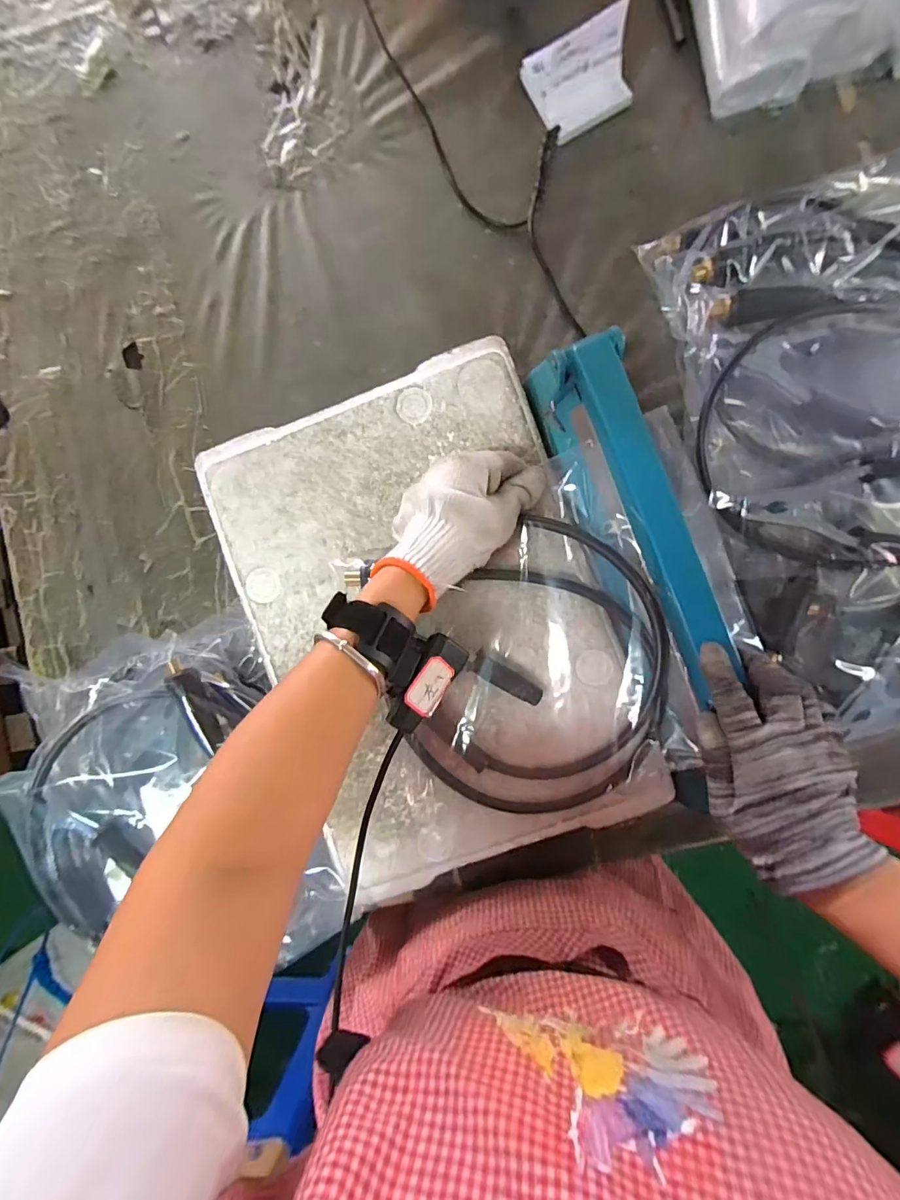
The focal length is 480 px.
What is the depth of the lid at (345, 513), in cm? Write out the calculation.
Edges: (345, 400), (512, 847)
Physical size ≈ 38.5 cm
Apparent size = sqrt((512 - 345)^2 + (847 - 400)^2) = 477 px
Depth = focal length * physical size / apparent size = 480 * 38.5 / 477 = 38.7 cm
